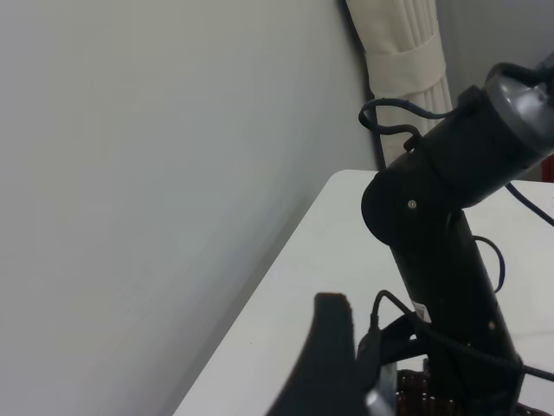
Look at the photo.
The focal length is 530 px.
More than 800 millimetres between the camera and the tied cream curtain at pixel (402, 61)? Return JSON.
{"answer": true}
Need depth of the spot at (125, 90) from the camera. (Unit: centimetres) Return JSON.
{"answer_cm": 75.1}
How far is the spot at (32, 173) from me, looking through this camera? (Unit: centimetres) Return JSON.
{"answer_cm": 65.1}
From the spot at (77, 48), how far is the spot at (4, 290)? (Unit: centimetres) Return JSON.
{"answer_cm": 31.3}
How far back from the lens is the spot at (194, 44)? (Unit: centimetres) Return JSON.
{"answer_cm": 85.3}
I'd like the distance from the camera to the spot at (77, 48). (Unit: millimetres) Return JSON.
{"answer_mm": 680}
